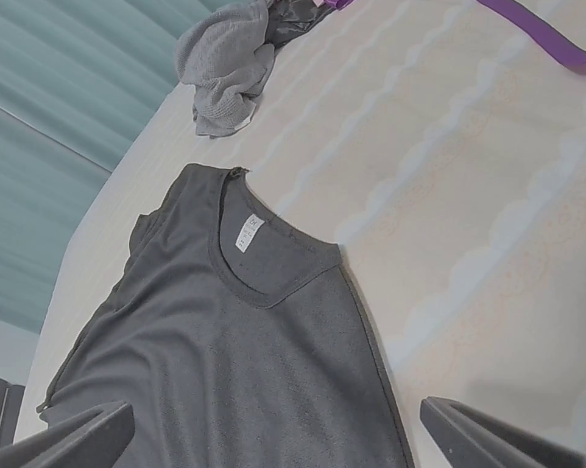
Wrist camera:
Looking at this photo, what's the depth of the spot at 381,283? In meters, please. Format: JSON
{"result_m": 0.167}
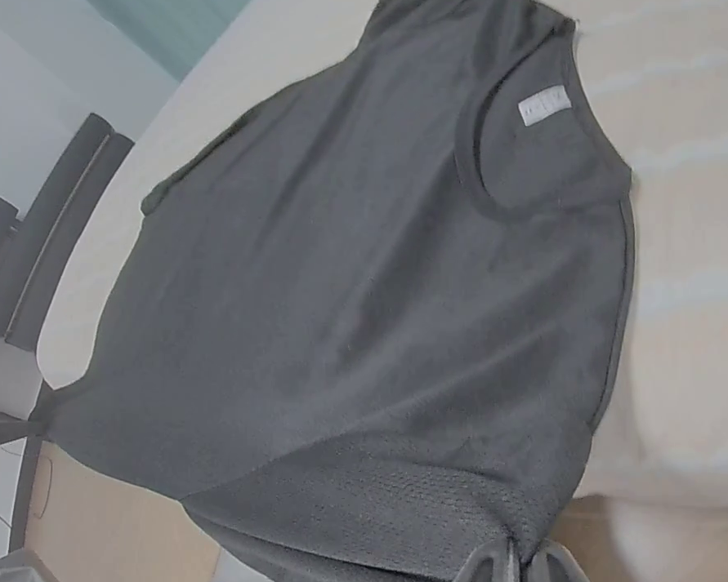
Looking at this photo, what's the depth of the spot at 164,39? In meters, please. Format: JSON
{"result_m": 2.381}
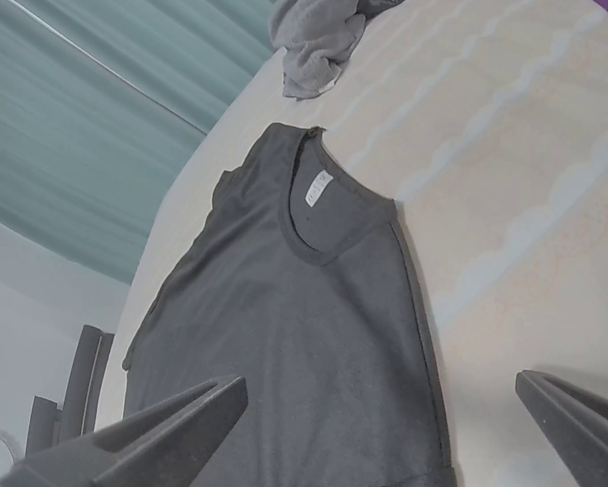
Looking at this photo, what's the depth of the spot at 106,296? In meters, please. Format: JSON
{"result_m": 2.512}
